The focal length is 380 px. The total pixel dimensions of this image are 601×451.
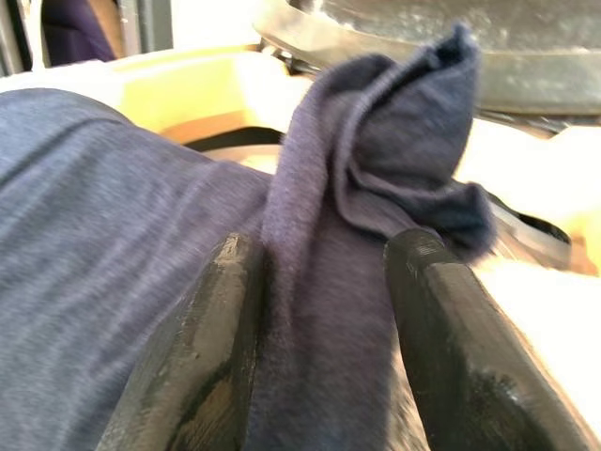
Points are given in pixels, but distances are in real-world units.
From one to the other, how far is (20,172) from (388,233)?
0.496 ft

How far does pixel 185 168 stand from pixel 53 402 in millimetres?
83

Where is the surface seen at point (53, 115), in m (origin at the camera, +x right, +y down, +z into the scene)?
(-0.116, -0.049, 0.179)

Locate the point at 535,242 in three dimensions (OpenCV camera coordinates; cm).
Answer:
(19.8, 1.9, 31.7)

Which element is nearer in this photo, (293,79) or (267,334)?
(267,334)

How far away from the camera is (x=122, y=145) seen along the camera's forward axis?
15.5 cm

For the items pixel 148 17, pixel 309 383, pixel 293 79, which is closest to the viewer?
pixel 309 383

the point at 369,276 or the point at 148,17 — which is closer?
the point at 369,276

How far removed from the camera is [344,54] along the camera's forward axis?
400 millimetres

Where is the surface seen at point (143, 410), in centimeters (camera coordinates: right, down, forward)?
(-2.1, 2.5, 5.0)

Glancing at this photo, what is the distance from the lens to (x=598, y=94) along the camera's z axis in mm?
291

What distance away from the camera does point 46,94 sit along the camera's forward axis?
0.194m

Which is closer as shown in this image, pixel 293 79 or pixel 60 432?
pixel 60 432

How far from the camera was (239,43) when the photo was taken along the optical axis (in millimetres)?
456

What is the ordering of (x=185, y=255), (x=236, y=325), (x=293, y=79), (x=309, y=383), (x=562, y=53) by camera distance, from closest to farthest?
(x=236, y=325) → (x=309, y=383) → (x=185, y=255) → (x=562, y=53) → (x=293, y=79)

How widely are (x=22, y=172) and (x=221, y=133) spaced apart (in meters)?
0.308

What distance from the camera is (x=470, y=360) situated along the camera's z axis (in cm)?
5.5

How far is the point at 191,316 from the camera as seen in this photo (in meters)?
0.062

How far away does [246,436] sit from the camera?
2.92 inches

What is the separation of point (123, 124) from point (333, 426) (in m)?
0.151

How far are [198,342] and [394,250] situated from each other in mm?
52

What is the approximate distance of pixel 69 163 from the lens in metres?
0.154
